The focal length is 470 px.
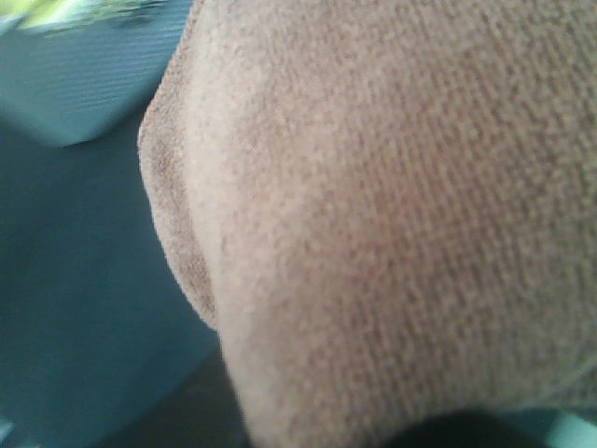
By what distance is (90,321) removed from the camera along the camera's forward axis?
1.564ft

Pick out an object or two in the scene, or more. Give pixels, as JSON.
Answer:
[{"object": "towel", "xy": [392, 215]}]

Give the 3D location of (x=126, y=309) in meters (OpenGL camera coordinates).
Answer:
(-0.174, -0.102, -0.474)

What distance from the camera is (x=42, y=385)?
1.526 feet

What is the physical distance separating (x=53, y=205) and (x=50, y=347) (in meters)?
0.15

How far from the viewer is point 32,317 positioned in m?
0.49

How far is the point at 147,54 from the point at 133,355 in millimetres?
331

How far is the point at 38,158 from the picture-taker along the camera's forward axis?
54.0 cm

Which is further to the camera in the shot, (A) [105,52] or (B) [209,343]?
(A) [105,52]

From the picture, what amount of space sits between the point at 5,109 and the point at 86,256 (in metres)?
0.21

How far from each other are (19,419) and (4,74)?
1.266 feet

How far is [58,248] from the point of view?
0.51 m

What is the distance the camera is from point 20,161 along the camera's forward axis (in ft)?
1.78

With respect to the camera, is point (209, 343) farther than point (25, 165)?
No

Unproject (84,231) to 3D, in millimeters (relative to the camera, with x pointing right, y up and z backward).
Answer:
(-231, -26, -506)

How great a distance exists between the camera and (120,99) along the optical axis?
1.754 feet

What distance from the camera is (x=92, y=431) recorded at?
17.49 inches
